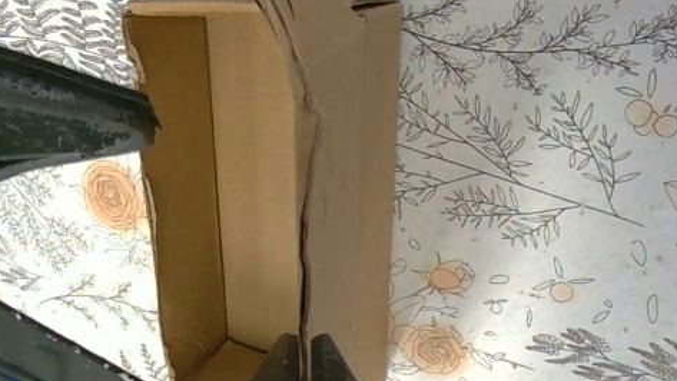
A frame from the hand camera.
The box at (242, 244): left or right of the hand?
Left.
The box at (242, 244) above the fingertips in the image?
Yes.
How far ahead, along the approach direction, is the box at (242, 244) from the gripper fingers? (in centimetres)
12.7 centimeters.
